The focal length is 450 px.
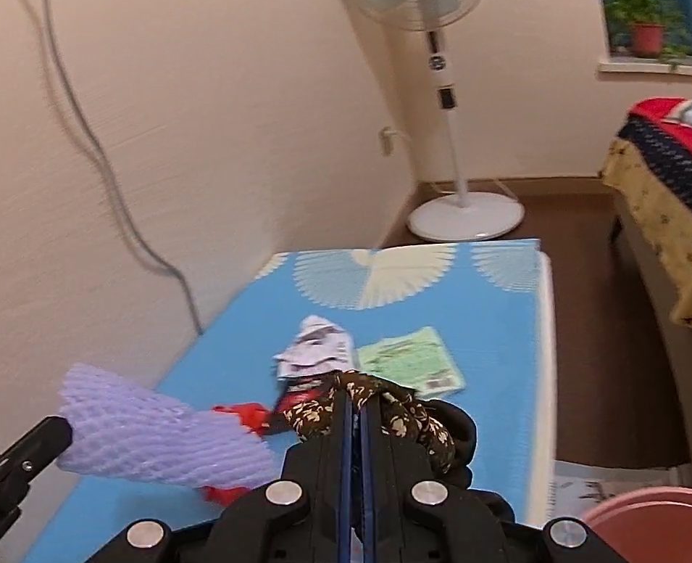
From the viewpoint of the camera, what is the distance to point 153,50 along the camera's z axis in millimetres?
524

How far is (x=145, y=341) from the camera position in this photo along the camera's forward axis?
1.752 feet

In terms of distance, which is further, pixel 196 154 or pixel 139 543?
pixel 196 154

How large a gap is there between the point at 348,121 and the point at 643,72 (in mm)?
1073

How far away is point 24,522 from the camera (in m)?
0.336

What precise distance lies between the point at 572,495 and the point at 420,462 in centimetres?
64.5

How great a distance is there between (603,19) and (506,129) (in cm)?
56.5

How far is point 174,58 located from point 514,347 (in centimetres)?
60.2

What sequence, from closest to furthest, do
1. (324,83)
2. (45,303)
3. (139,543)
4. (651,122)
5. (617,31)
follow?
(139,543) → (45,303) → (651,122) → (324,83) → (617,31)

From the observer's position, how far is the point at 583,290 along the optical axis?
3.506 feet

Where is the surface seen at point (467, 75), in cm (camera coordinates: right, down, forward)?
(42.3, -72.8, 141.0)

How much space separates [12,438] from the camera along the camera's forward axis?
13.60 inches

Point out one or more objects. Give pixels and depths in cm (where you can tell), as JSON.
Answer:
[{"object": "standing fan", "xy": [431, 27], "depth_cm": 118.0}, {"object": "pink basin", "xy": [688, 555], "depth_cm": 27.3}, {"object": "dark floral fabric scrunchie", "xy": [413, 413]}, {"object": "crumpled white wrapper", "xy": [315, 347], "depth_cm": 51.9}, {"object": "cable", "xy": [82, 116]}, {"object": "green packet", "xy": [413, 359], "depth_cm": 48.9}]

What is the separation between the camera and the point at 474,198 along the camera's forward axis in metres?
1.532

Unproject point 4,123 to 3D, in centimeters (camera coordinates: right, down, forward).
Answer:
(-35.3, -16.7, 34.0)

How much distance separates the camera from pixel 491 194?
60.61 inches

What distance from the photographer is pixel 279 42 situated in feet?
2.706

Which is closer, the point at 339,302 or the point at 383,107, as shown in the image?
the point at 339,302
